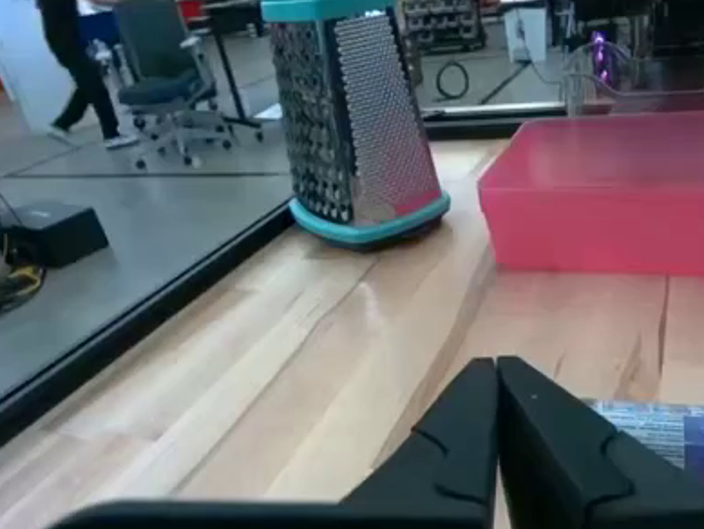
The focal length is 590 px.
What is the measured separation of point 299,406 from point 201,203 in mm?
3441

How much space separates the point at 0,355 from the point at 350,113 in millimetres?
2479

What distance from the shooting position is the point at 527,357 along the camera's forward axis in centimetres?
33.6

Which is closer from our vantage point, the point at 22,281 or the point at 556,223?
the point at 556,223

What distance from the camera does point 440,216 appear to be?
1.724 ft

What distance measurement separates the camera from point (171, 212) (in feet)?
11.80

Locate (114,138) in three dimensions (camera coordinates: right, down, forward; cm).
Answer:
(-197.3, -106.3, 532.8)

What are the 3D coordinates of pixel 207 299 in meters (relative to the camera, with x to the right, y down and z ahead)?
(-0.114, 0.029, 0.496)

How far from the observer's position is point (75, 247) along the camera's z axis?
10.747ft

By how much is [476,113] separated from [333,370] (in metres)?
0.55

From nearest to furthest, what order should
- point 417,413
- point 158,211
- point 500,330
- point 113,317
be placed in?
point 417,413, point 500,330, point 113,317, point 158,211

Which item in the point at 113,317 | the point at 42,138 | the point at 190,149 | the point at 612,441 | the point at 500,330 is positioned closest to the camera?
the point at 612,441

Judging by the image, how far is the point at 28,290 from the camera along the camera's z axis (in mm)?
3019

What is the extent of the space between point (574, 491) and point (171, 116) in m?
4.93

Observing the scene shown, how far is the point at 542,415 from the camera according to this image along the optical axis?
0.08 m

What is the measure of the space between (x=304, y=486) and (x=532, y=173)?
0.36 meters

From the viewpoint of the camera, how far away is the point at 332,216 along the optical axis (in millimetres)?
523

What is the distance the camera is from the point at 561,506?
6.4 centimetres

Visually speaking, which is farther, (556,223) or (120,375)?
(120,375)

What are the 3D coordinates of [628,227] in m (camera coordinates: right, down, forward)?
(0.177, -0.024, 0.354)

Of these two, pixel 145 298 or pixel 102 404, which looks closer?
pixel 102 404

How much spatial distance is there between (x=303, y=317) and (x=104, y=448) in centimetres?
14.8

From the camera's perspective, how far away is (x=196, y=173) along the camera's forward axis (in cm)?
423.3
